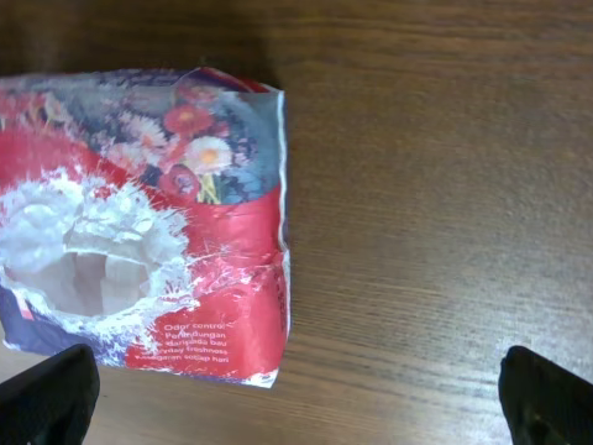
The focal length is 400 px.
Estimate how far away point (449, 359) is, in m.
0.205
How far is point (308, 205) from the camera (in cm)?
19.1
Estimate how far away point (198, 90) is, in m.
0.127
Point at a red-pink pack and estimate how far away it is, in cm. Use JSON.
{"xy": [117, 166], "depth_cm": 13.6}
